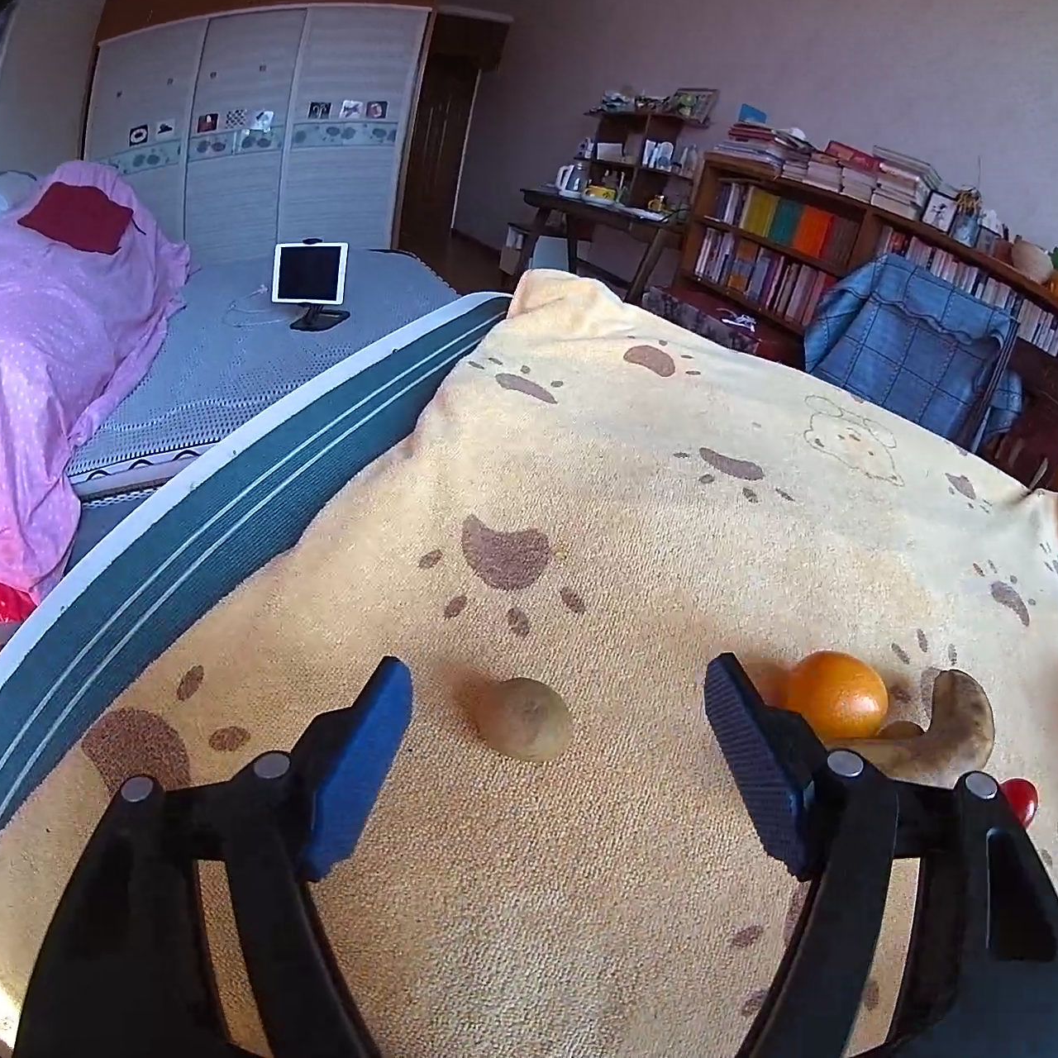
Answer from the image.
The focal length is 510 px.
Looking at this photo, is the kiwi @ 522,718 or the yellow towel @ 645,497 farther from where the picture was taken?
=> That would be the yellow towel.
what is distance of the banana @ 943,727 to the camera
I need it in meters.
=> Roughly 0.134 m from the viewpoint.
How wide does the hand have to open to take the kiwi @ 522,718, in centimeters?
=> roughly 2.7 cm
